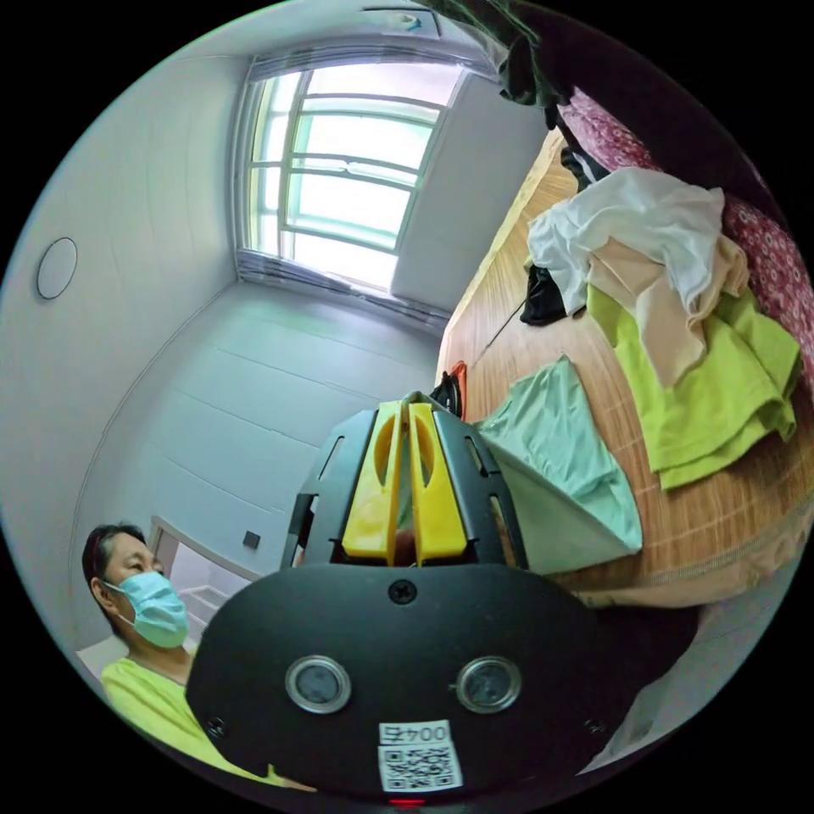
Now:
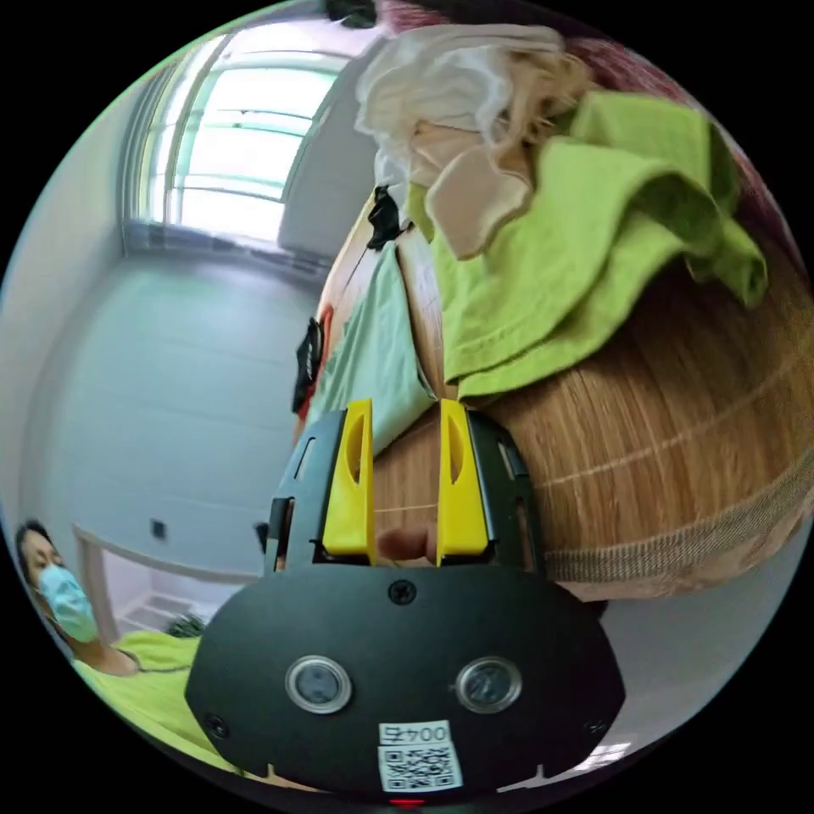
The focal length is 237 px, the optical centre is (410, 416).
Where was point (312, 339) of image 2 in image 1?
[449, 393]
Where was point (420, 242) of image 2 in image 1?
[596, 336]
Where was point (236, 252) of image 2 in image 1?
[351, 295]
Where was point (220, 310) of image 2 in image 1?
[336, 348]
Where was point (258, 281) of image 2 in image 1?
[371, 325]
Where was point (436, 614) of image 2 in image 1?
on the gripper
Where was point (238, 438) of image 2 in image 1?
hidden
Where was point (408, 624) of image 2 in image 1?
on the gripper
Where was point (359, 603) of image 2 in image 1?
on the gripper
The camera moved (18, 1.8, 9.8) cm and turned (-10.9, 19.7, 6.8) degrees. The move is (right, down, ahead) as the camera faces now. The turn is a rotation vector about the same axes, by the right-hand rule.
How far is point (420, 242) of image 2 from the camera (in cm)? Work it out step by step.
Match in image 1: (596, 336)
Lens distortion: too large to triangulate
Depth by eye ~ 32.1 cm
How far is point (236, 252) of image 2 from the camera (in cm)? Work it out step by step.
Match in image 1: (351, 295)
Lens distortion: too large to triangulate
Depth by eye ~ 170.5 cm
